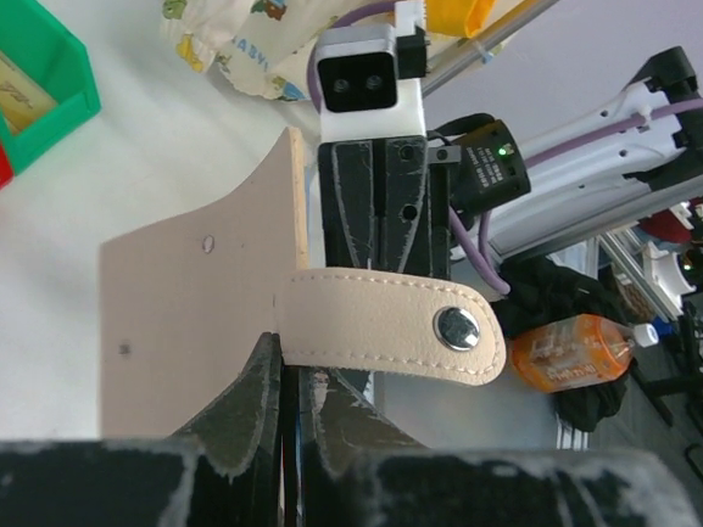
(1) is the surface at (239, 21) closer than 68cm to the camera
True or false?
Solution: True
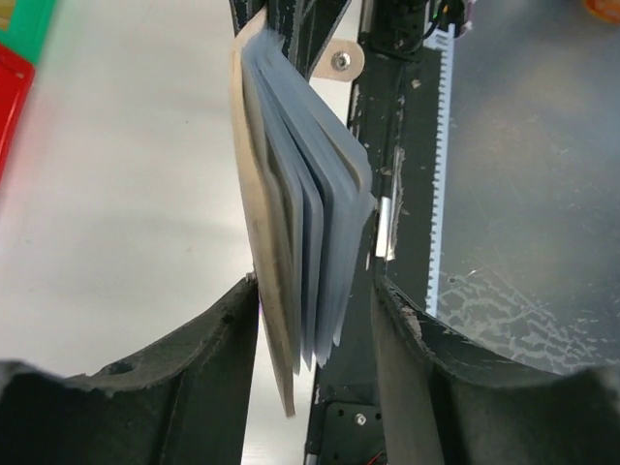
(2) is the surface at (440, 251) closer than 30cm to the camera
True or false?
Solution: False
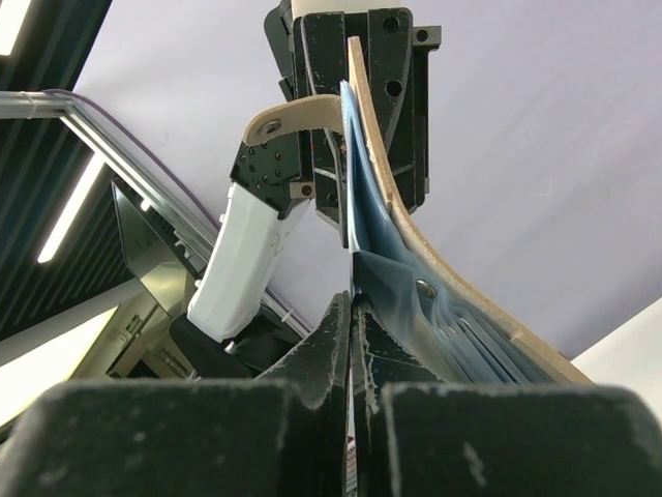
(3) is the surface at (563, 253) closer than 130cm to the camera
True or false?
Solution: True
